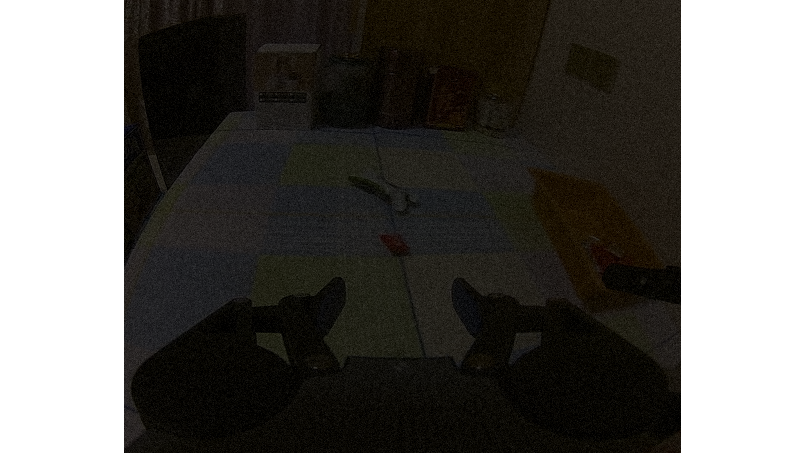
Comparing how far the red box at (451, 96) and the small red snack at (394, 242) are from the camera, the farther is the red box.
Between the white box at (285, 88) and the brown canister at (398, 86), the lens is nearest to the white box.
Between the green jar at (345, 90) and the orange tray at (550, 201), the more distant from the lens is the green jar.
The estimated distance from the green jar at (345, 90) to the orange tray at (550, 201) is 465 millimeters.
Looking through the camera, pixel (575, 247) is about 320 millimeters away.
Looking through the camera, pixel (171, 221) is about 300 millimeters away.
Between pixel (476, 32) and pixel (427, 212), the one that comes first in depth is pixel (427, 212).
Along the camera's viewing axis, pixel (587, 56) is 455 millimeters out.
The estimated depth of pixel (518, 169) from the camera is 578 millimeters.
